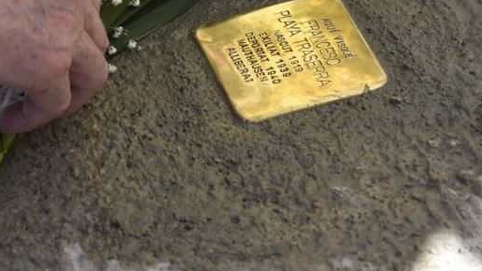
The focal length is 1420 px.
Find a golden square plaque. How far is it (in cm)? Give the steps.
Position in the image: (290, 57)
Edges: (207, 59), (372, 53)
Size in pixels = √((372 - 207)² + (59 - 53)²) = 165 px
Real size ≈ 10.0 cm
Depth = focal length · real size / size in pixels = 1420 · 10.0 / 165 = 86.1 cm
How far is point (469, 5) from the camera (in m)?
0.892
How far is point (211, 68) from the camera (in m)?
0.857
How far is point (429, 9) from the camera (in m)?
0.889
